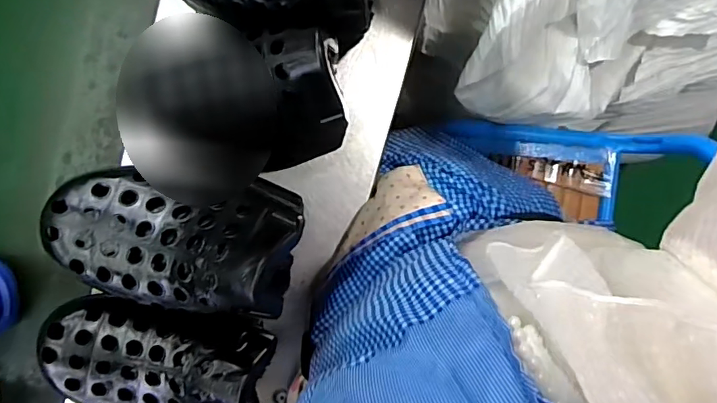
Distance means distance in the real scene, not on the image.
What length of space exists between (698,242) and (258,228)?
200 mm

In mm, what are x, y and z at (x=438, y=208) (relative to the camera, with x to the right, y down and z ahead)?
(66, 6, 420)

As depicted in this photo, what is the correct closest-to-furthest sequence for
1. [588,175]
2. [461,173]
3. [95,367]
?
[95,367] < [461,173] < [588,175]

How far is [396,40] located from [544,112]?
0.219 m

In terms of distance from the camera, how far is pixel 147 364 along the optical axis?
296mm

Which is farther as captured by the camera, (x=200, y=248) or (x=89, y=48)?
(x=89, y=48)

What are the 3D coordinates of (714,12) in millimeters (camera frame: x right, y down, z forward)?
(419, -223, 627)

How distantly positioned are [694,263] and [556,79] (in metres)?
0.470

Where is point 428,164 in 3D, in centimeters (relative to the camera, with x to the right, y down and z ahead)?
(6.5, -3.5, 48.0)

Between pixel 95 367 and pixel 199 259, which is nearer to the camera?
pixel 199 259

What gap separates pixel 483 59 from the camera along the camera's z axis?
51.7 cm

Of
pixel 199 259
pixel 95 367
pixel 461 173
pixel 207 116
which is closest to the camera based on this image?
pixel 199 259

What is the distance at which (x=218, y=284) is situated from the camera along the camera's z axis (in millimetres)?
260

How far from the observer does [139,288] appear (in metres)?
0.273

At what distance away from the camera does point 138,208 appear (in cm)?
27.9

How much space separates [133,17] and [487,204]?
1.249 feet

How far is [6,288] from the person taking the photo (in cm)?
45.7

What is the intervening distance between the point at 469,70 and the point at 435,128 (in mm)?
115

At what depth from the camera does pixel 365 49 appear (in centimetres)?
47.2

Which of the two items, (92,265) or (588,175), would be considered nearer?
(92,265)

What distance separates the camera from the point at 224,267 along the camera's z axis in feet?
0.852

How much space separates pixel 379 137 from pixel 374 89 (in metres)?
0.046

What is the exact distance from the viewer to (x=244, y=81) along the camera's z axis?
0.418m
